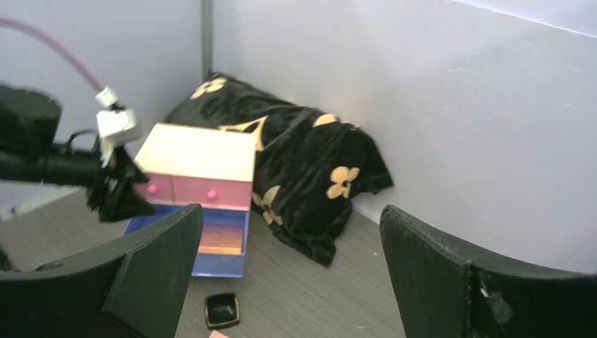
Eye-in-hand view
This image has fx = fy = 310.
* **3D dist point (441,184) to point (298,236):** 38.2 centimetres
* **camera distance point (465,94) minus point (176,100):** -39.7 centimetres
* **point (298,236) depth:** 74.9 centimetres
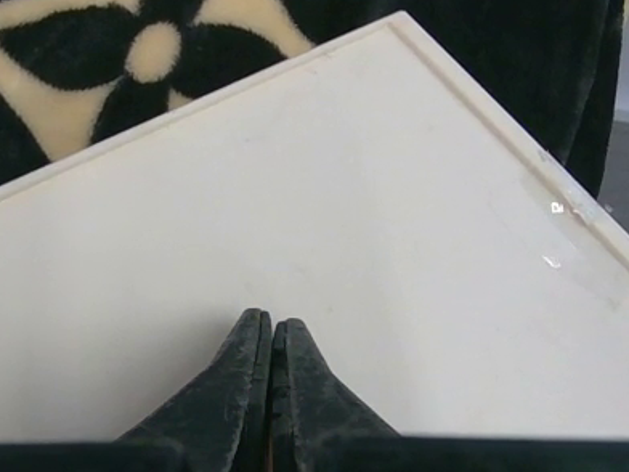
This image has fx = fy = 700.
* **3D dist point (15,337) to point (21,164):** 12.2 centimetres
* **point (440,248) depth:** 18.6 centimetres
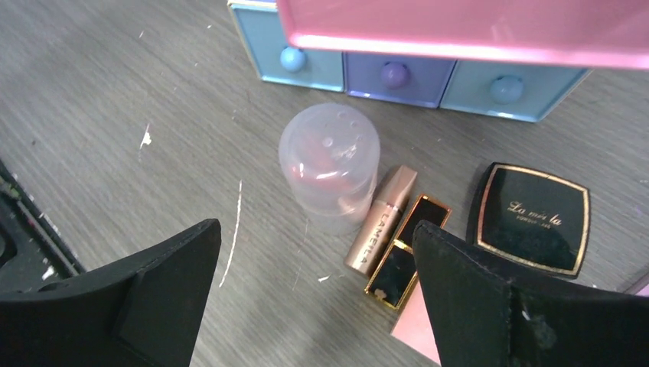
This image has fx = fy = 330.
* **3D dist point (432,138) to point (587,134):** 11.3 centimetres
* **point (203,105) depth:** 28.7 centimetres
